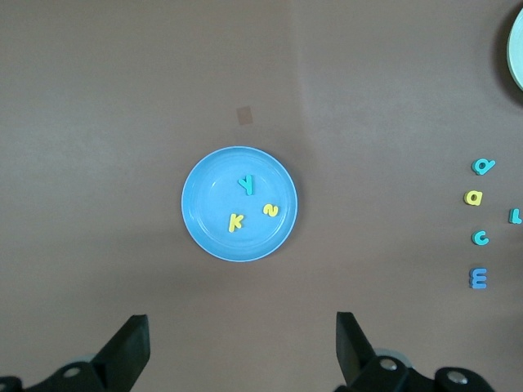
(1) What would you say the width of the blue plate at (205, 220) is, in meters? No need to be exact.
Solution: About 0.20 m
